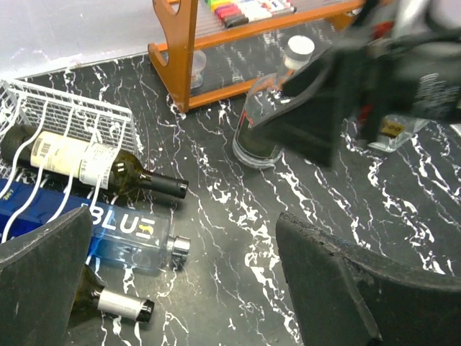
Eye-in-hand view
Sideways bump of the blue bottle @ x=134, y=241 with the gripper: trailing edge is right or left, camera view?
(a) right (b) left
a
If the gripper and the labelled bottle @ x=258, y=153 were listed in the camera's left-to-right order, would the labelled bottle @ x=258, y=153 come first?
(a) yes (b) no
b
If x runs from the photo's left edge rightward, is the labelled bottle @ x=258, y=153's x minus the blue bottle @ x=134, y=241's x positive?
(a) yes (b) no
a
